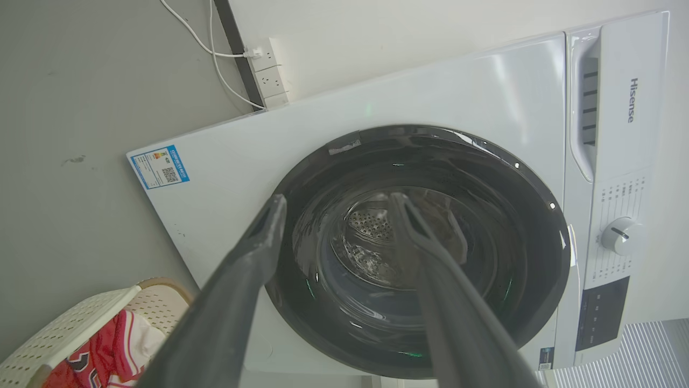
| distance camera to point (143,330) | 16.9 inches |
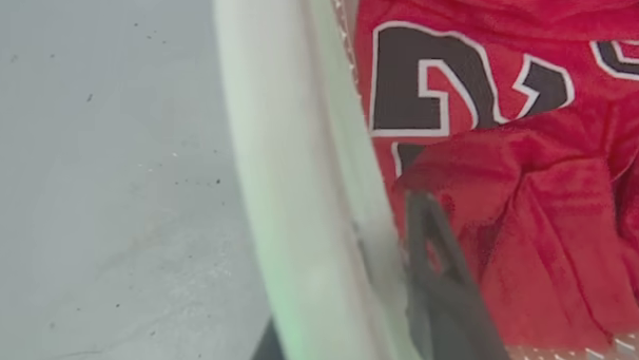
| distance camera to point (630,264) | 8.0 inches |
